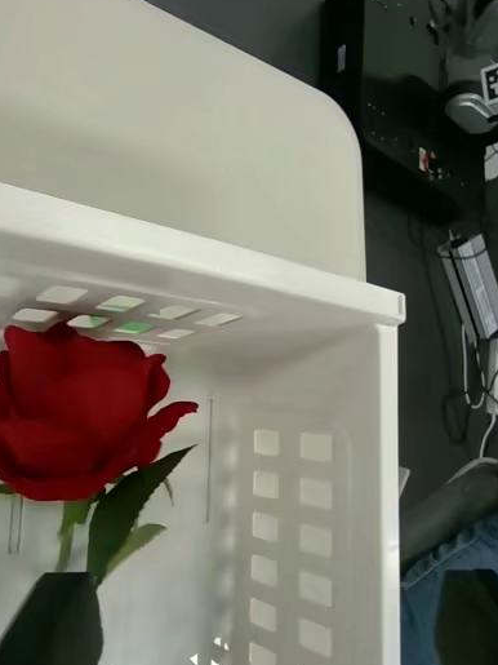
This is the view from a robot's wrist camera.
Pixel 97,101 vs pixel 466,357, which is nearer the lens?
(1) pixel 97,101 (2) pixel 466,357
1
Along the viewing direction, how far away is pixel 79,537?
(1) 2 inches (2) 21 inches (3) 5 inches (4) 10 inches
4
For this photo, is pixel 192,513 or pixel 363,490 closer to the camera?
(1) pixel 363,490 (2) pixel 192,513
1
